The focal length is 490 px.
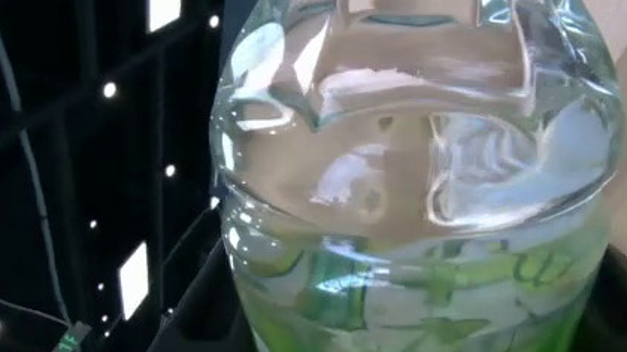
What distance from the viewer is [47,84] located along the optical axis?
2.95 metres

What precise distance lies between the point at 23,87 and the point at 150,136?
0.92m

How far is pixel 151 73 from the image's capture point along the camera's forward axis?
345.6 cm

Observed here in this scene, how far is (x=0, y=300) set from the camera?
10.502ft

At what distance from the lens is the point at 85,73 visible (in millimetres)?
3104

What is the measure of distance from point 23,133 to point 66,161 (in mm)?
321

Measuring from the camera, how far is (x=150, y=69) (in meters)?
3.44

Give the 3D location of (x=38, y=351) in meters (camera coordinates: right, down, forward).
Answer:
(-1.893, 1.226, 3.568)

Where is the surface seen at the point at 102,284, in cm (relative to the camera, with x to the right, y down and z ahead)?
(-154.8, 81.1, 380.7)

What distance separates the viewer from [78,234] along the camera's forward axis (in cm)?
348.4

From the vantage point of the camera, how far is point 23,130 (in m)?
2.94

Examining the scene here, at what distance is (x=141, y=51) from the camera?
3.33 m

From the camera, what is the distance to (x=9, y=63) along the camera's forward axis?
2.75 metres

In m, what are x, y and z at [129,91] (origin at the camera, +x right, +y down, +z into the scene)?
(-1.169, -0.539, 3.381)
